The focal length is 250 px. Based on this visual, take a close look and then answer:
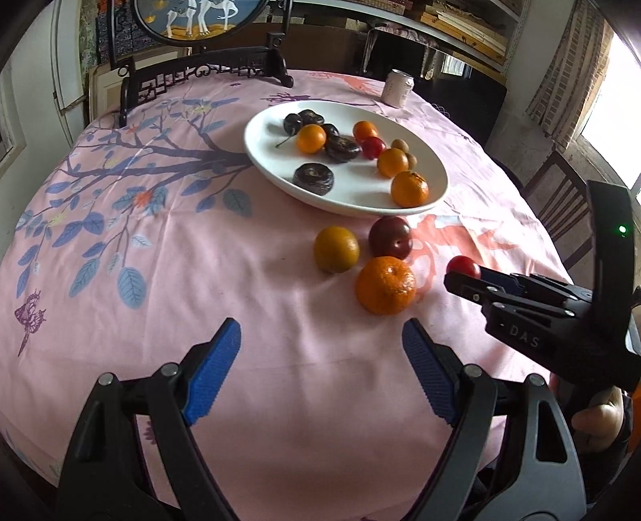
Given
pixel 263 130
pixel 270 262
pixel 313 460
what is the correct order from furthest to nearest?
pixel 263 130
pixel 270 262
pixel 313 460

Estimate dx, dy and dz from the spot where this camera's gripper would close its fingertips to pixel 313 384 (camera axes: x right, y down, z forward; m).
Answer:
(-0.005, 0.050, 0.014)

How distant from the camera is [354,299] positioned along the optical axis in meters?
0.189

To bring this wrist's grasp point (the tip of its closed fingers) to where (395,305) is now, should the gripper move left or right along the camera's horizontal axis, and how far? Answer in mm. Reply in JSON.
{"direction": "right", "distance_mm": 53}

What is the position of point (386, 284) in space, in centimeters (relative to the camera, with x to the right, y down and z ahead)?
(4.5, 2.1, 16.4)

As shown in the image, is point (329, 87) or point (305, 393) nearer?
point (305, 393)

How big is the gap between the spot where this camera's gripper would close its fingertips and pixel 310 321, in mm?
44

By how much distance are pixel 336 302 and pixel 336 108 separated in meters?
0.311

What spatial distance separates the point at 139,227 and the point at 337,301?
0.647ft

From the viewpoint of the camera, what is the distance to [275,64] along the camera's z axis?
1.471 feet

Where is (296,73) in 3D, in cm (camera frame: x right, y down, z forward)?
(-6.6, -50.0, 54.8)

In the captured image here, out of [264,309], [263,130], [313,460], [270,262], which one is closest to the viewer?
[313,460]

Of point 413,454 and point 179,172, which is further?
point 179,172

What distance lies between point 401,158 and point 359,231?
112 mm

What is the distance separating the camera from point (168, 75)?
13.50 inches

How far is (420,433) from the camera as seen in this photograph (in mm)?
128

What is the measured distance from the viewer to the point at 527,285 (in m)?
0.153

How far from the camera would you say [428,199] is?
0.798 ft

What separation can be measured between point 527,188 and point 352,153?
0.837 m

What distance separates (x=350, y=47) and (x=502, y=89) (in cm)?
99.4

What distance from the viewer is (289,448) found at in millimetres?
115

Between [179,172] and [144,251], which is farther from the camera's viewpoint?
[179,172]

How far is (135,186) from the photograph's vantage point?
22.0 cm

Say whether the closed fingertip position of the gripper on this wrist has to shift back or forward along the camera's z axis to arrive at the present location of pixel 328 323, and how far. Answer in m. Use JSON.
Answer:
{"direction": "forward", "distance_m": 0.043}

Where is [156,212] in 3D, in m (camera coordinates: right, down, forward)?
(-0.162, -0.041, 0.203)

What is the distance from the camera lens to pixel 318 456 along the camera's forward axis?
11.4 cm

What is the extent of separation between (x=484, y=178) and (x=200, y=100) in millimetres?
545
